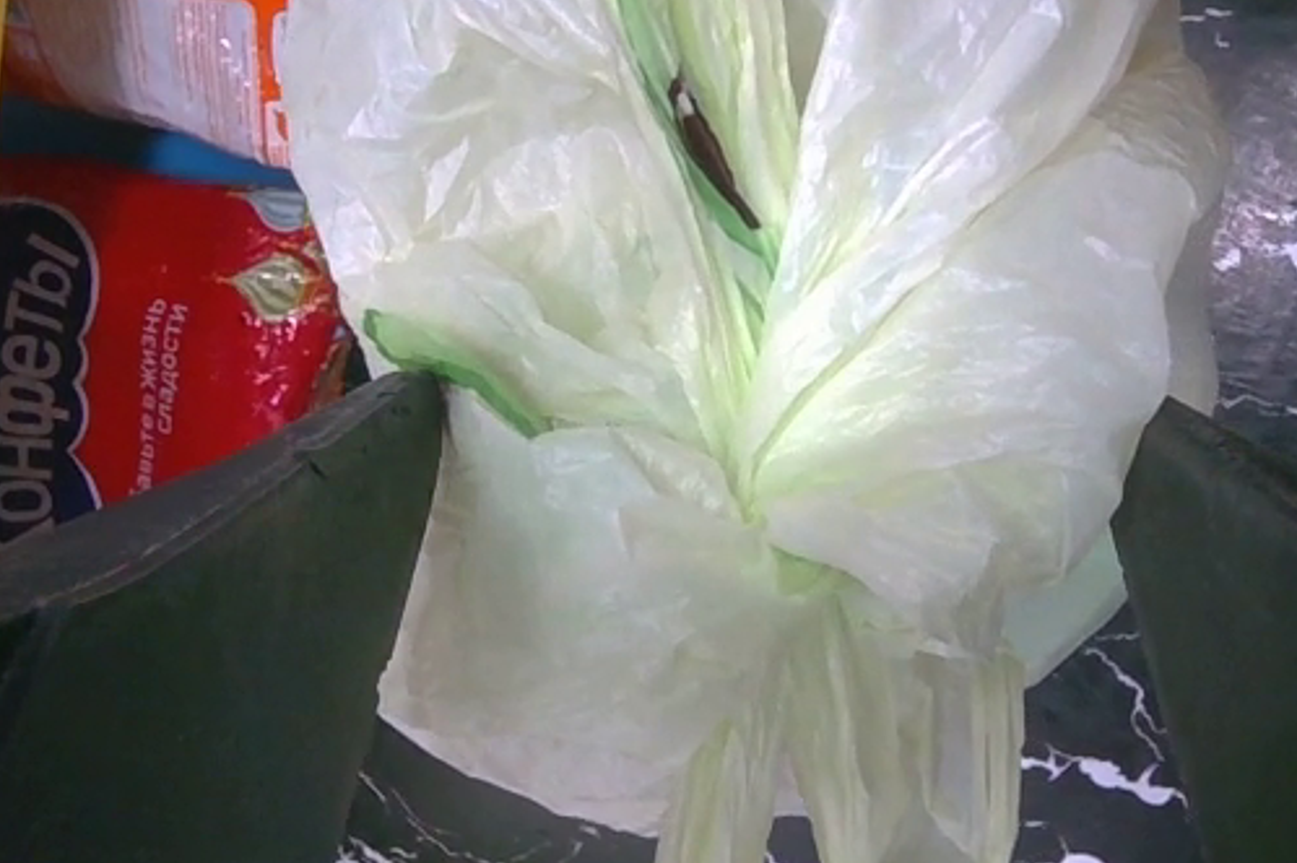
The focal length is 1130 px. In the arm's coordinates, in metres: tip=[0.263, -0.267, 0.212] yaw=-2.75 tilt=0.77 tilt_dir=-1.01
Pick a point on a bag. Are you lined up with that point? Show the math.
Bag: at (760, 146)
Spot straight below the gripper: (764, 401)
Gap right in the picture ~ 0.002 m
Gap up in the picture ~ 0.034 m
Picture right, in the arm's axes = (cos(yaw), sin(yaw)) = (cos(-2.75), sin(-2.75)) = (-0.924, -0.382)
Picture up, in the arm's axes = (-sin(yaw), cos(yaw)) = (0.382, -0.924)
Move = gap right * picture right + gap up * picture up = 0.002 * (-0.924, -0.382) + 0.034 * (0.382, -0.924) = (0.011, -0.032) m
Target = tip + move = (0.263, -0.267) + (0.011, -0.032) = (0.274, -0.299) m
Length of the move = sqrt(0.011**2 + (-0.032)**2) = 0.034 m
Lined up (within 0.02 m)? 0.034 >= 0.02, so no
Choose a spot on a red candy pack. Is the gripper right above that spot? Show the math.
Red candy pack: at (157, 354)
Spot straight below the gripper: (764, 401)
Gap right in the picture ~ -0.204 m
Gap up in the picture ~ -0.029 m (measured parallel to the ground, though from here the point appears above the landing spot)
Picture right, in the arm's axes = (cos(yaw), sin(yaw)) = (cos(-2.75), sin(-2.75)) = (-0.924, -0.382)
Picture up, in the arm's axes = (-sin(yaw), cos(yaw)) = (0.382, -0.924)
Move = gap right * picture right + gap up * picture up = -0.204 * (-0.924, -0.382) + (-0.029) * (0.382, -0.924) = (0.177, 0.105) m
Target = tip + move = (0.263, -0.267) + (0.177, 0.105) = (0.440, -0.162) m
Length of the move = sqrt(0.177**2 + 0.105**2) = 0.206 m
Lined up (within 0.02 m)? 0.206 >= 0.02, so no
